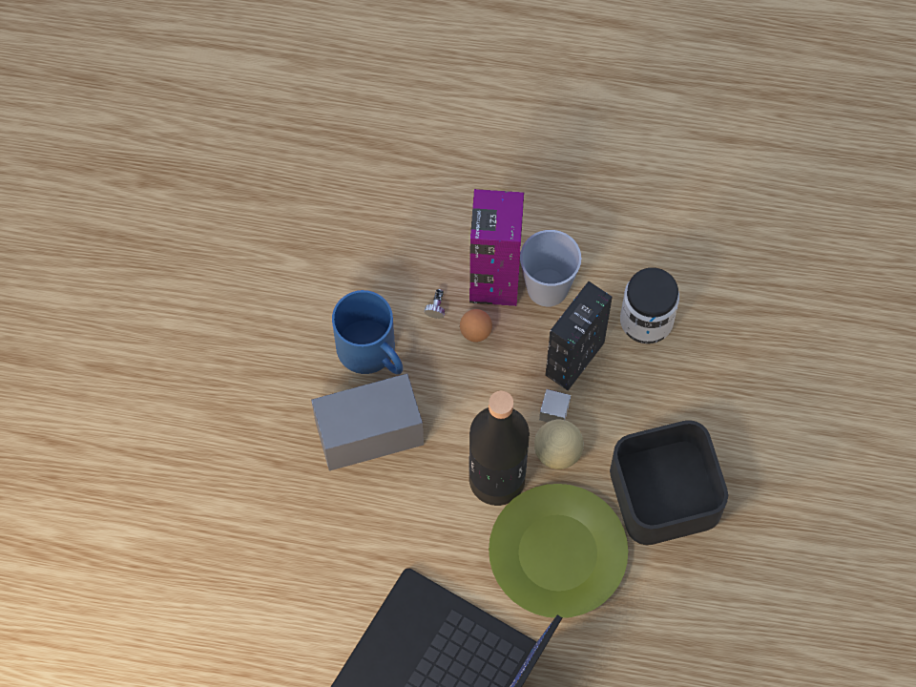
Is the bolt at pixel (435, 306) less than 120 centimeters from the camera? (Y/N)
N
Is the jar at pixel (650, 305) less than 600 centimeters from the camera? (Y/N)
Y
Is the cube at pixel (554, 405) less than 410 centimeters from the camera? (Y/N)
Y
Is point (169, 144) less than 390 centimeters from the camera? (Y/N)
Y
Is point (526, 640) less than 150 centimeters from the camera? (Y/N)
N
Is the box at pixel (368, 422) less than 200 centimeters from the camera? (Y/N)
N
